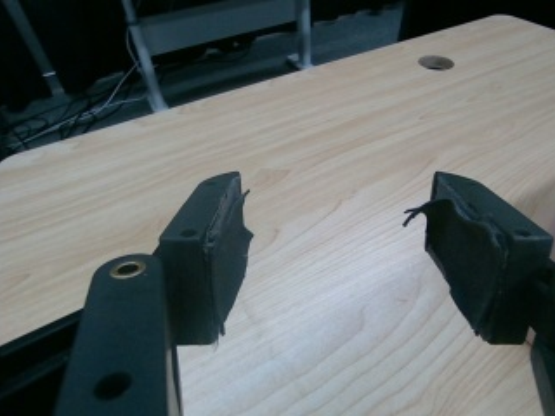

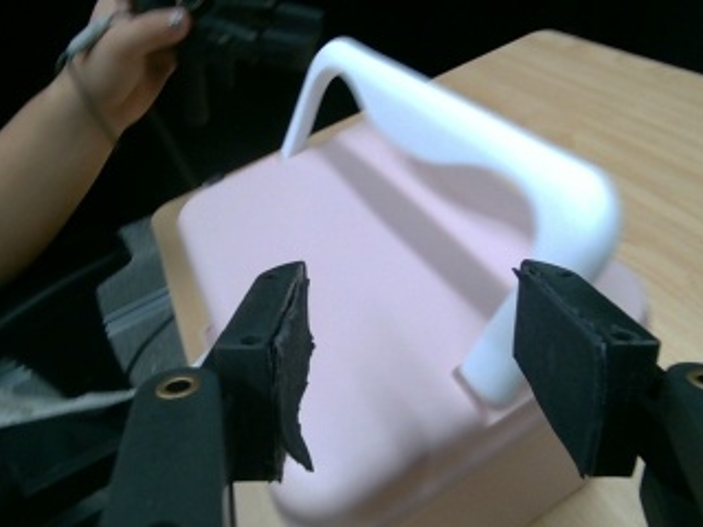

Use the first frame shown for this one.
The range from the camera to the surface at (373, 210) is 32.1 centimetres.
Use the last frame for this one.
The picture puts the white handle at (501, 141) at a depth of 15.5 centimetres.
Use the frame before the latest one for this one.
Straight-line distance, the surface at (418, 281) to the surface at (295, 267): 9.1 centimetres.
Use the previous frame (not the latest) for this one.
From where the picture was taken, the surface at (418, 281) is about 26.7 centimetres away.
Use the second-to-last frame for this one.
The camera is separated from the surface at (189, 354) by 24.5 centimetres.
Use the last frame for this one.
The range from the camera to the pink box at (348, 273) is 21.0 centimetres.
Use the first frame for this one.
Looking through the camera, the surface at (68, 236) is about 32.9 centimetres away.
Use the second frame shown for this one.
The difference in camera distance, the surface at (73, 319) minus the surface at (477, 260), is 25.3 centimetres.
